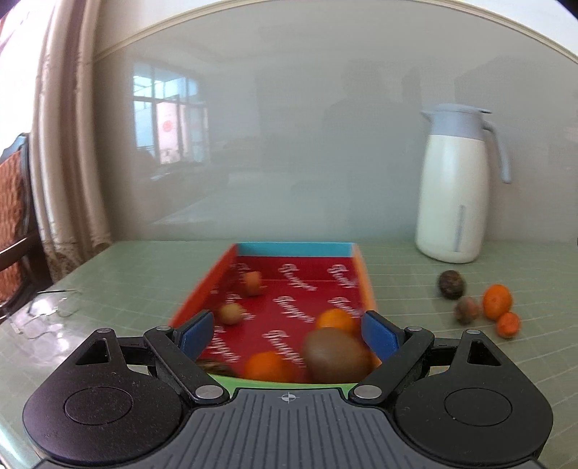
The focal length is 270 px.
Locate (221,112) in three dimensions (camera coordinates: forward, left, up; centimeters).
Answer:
(50.6, 13.9, 28.9)

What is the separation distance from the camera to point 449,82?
40.0 cm

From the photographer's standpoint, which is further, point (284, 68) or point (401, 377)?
point (284, 68)

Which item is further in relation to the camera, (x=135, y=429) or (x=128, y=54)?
(x=128, y=54)

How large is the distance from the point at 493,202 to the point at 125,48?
98.7 cm

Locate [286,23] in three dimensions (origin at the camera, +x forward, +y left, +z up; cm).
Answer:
(41.1, 0.4, 46.7)

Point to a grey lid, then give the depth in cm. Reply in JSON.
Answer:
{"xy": [456, 123], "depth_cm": 33.8}

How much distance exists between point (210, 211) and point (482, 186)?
55.2 centimetres

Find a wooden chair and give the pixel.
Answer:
[14,217]

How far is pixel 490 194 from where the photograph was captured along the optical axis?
0.465 metres

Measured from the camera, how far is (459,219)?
37.5 cm

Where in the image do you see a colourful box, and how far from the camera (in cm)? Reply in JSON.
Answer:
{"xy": [296, 249], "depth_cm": 37.9}

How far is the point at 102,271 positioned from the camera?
17.44 inches

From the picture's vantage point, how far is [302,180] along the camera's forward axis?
1.751 feet

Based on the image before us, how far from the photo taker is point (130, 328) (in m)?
0.288

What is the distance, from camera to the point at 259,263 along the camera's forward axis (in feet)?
1.282

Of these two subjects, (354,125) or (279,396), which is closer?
(279,396)

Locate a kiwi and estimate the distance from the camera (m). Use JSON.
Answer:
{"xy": [334, 355], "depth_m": 0.192}

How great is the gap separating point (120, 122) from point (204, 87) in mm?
256

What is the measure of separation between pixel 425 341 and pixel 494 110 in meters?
0.602

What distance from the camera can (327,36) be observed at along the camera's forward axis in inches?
16.23
